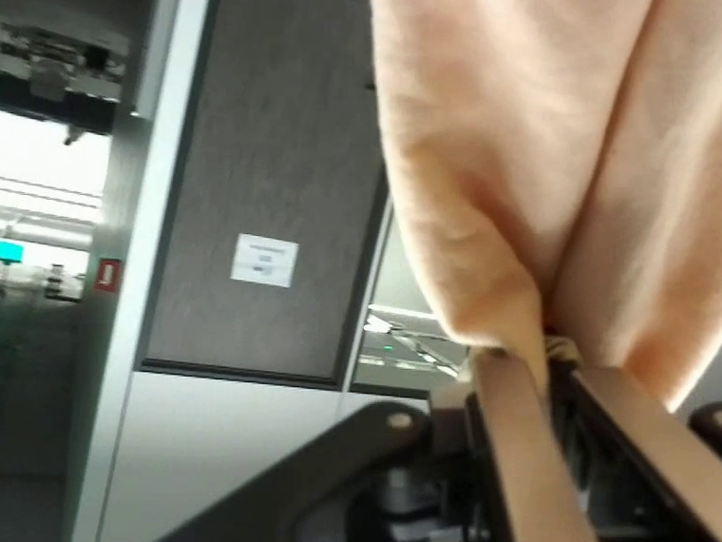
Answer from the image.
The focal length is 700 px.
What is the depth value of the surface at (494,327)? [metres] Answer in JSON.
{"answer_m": 0.136}
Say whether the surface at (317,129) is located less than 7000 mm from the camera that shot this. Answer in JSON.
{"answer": true}
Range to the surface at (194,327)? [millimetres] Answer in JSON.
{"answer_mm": 3292}
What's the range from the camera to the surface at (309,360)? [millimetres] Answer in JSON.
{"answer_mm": 3522}
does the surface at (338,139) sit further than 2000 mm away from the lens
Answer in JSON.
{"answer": true}
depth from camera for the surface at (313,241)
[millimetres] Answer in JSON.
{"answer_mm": 3319}
